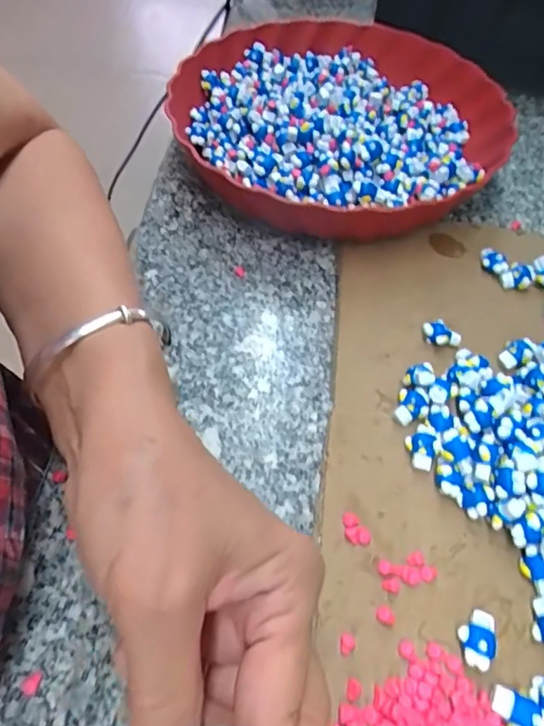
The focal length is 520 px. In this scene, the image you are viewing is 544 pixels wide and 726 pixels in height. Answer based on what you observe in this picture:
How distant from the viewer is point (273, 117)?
0.38m

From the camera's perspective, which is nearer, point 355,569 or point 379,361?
point 355,569

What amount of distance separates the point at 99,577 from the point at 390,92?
1.395 feet

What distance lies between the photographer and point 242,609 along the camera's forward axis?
0.16 m

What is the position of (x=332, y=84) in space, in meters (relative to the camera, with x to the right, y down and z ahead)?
(0.047, -0.216, 0.402)

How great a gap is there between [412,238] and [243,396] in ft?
0.55

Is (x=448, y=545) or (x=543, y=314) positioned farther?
(x=543, y=314)

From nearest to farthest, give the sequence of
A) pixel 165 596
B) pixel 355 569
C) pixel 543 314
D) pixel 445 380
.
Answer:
pixel 165 596
pixel 355 569
pixel 445 380
pixel 543 314

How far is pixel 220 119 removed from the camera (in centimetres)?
40.0

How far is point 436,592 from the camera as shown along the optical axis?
0.772 ft

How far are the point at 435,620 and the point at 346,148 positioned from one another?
27.4cm

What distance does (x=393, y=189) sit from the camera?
342 millimetres

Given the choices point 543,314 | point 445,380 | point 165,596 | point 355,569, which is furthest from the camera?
point 543,314

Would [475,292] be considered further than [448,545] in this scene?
Yes

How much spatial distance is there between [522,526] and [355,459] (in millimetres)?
82

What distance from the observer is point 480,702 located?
0.21 metres

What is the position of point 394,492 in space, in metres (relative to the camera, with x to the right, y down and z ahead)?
(0.062, 0.065, 0.262)

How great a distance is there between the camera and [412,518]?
256 mm

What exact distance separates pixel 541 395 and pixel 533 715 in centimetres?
14.7

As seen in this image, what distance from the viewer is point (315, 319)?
32.6 cm

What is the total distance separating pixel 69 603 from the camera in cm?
22.8

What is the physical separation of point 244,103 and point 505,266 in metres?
0.23

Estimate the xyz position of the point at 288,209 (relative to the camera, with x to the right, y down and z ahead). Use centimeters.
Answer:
(1.0, -9.3, 31.5)
